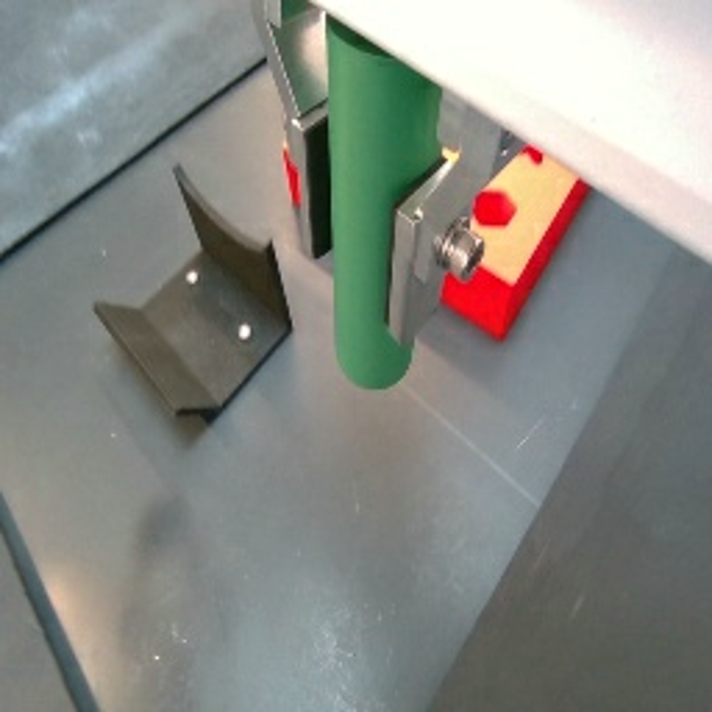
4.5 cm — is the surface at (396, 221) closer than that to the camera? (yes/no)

No.

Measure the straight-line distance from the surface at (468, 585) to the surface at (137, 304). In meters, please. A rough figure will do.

0.33 m.

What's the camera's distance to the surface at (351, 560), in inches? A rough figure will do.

11 in.

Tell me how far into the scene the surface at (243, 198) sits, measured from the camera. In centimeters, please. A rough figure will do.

44 cm.

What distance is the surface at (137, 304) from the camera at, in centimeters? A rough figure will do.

39 cm.

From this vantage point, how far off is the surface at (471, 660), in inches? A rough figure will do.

9 in.

